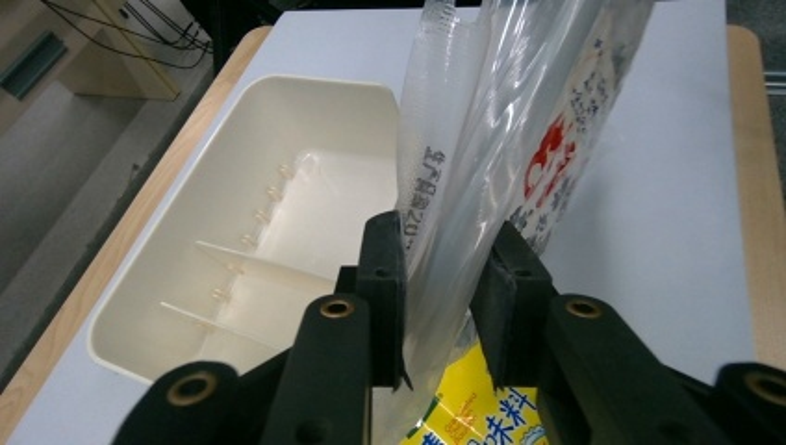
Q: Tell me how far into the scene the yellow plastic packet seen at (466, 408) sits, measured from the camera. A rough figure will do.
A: about 25 centimetres
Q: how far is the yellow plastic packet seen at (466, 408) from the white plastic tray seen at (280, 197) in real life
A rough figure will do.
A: about 24 centimetres
